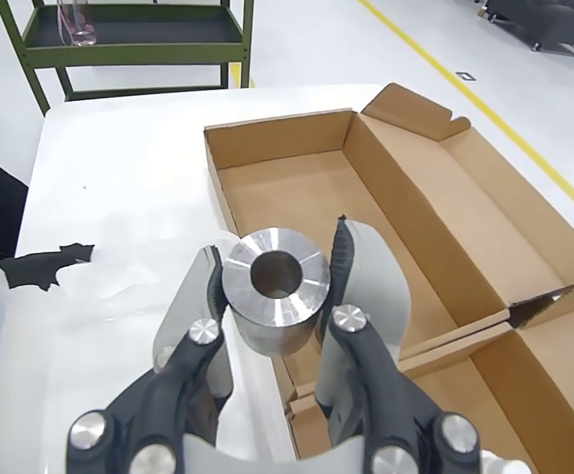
the point at (287, 130) distance from viewpoint: 43.7 centimetres
proximity winner the point at (436, 363) vs the point at (308, 116): The point at (436, 363)
the point at (545, 136) depth value: 178.2 centimetres
the point at (523, 323)-the point at (473, 441) closer to camera: The point at (473, 441)
camera-to-point at (519, 114) distance: 190.4 centimetres
real distance the point at (436, 363) to the point at (519, 114): 224.2 centimetres
